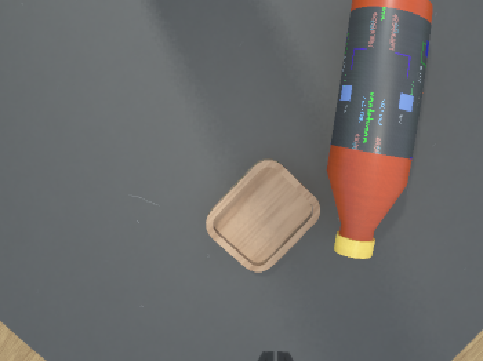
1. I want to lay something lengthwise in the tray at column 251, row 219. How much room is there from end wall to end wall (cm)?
7 cm.
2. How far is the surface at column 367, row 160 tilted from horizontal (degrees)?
21°.
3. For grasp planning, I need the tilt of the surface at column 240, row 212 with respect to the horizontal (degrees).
0°.
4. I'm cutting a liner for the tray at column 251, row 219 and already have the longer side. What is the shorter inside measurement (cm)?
5 cm.
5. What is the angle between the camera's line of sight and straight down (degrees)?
9°.
